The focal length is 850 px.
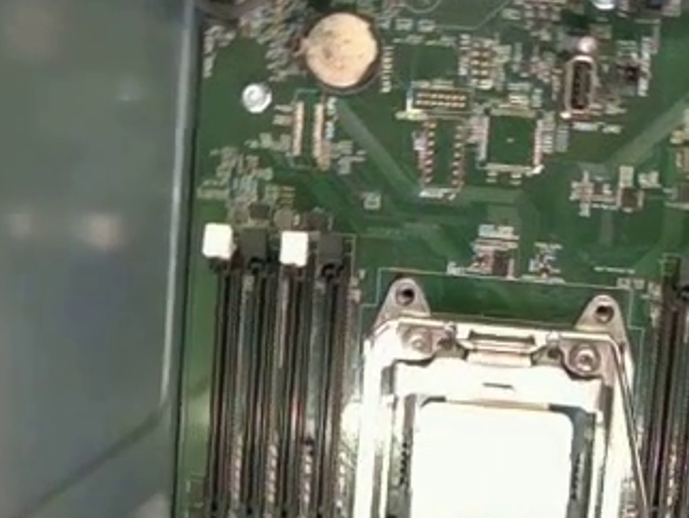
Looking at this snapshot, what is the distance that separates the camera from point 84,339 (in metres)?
0.195

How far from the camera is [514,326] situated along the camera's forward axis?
233 mm

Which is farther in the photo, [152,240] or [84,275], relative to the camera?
[152,240]

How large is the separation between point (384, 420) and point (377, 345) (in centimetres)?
2.2

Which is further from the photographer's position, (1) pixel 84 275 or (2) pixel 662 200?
(2) pixel 662 200

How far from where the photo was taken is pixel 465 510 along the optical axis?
9.28 inches

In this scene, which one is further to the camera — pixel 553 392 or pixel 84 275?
pixel 553 392

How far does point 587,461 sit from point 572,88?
10.3 centimetres

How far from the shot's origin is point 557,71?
230 mm

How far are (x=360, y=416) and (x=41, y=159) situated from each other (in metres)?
0.116

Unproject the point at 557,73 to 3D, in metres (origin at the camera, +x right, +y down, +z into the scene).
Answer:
(0.059, -0.051, 0.230)

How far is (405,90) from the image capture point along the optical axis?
9.31 inches

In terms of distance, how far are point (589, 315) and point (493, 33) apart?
8.3cm

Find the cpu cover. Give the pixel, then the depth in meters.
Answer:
[493, 347], 0.233 meters

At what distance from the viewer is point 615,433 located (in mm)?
233

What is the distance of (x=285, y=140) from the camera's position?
0.243m

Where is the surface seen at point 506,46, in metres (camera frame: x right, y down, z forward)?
(0.045, -0.059, 0.231)

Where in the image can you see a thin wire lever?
(638, 456)

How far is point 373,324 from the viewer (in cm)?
24.3
